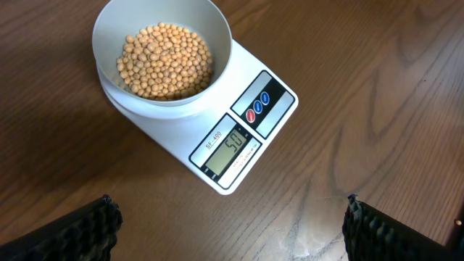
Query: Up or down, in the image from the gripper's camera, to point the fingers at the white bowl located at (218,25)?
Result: up
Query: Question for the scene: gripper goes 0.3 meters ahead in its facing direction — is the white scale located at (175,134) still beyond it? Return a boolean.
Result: False
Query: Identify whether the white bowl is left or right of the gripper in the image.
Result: left
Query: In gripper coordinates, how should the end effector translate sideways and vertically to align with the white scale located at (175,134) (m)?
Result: left 0.063; down 0.042
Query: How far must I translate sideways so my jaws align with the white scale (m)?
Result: left 0.063
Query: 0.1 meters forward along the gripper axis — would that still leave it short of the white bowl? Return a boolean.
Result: True
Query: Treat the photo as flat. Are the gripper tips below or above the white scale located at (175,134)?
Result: Below
